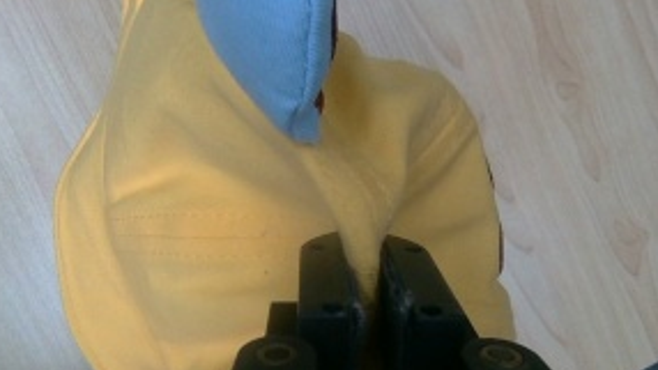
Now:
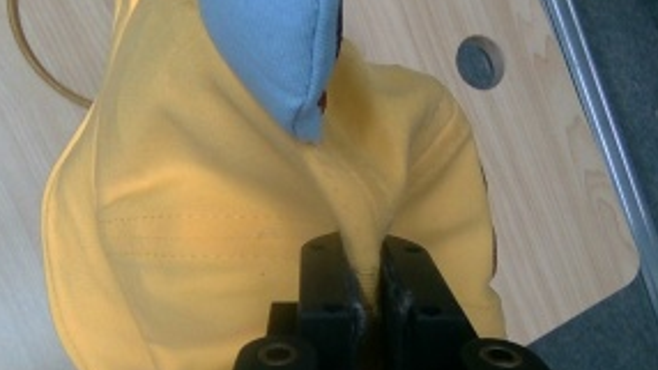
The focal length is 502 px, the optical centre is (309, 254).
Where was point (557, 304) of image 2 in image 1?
out of view
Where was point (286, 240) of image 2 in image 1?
moved
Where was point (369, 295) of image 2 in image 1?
moved
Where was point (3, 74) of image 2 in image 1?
out of view
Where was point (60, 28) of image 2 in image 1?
out of view
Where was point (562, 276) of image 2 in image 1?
out of view
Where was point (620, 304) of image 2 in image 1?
out of view
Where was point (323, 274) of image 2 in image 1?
on the gripper
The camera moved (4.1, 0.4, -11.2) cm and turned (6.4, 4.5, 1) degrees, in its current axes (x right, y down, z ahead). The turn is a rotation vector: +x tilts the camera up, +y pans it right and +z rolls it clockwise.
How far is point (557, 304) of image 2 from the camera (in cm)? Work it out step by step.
Match in image 1: out of view, so can't triangulate
Depth: about 46.3 cm
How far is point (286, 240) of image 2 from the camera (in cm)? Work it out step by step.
Match in image 1: it moved, so can't triangulate
Depth: about 12.6 cm
